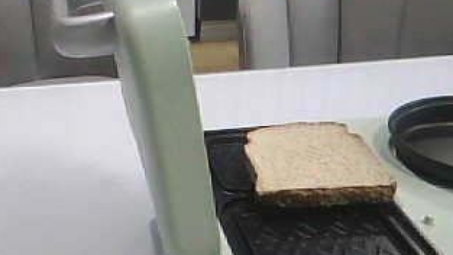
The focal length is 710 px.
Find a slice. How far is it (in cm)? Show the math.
Location: (304, 162)
Endpoints: (249, 163), (381, 163)
Span in the image = 381 - 249 = 132 px
Actual span ~ 10.5 cm
Depth = focal length * actual span / span in the image = 710 * 10.5 / 132 = 56.5 cm
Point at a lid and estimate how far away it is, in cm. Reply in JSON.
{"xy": [154, 52], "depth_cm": 35.6}
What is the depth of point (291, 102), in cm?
87.9
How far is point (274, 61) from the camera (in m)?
1.41
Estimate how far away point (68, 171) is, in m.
0.72
